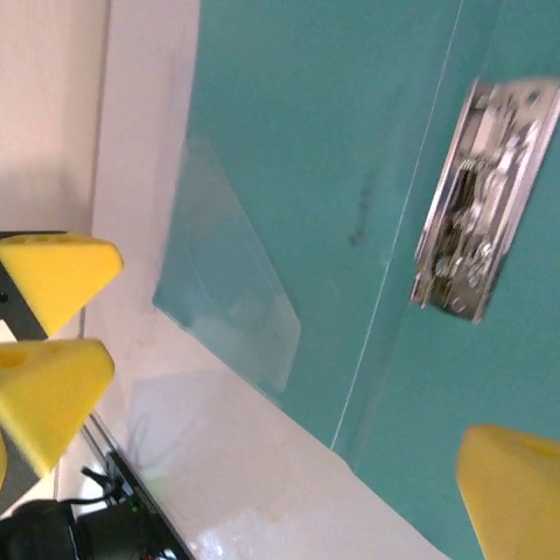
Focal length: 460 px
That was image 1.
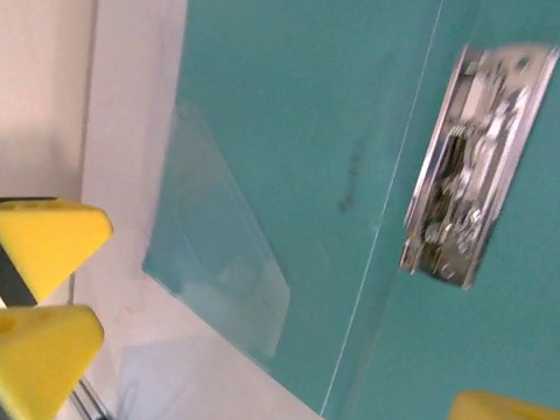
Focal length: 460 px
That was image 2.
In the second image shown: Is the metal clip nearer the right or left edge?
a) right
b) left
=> a)
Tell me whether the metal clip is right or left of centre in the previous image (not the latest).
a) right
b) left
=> a)
